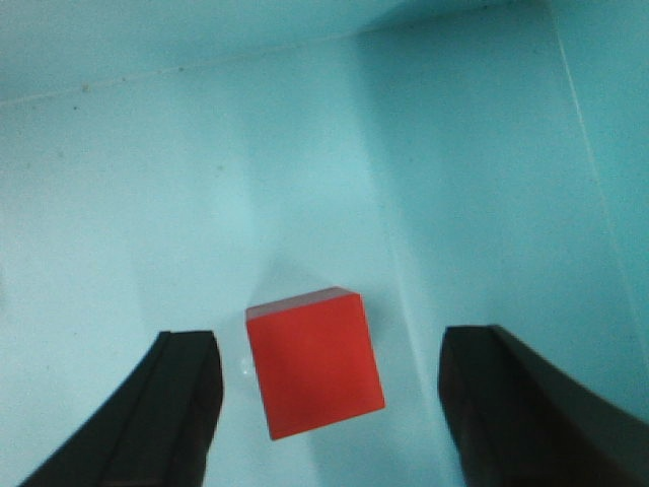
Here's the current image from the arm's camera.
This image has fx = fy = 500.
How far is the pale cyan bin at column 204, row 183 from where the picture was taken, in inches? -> 7.2in
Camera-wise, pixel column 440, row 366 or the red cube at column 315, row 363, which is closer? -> pixel column 440, row 366
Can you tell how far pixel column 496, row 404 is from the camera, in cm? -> 8.6cm
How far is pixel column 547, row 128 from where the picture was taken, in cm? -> 20.6cm
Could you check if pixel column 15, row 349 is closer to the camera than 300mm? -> yes
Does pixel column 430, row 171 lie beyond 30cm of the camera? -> no
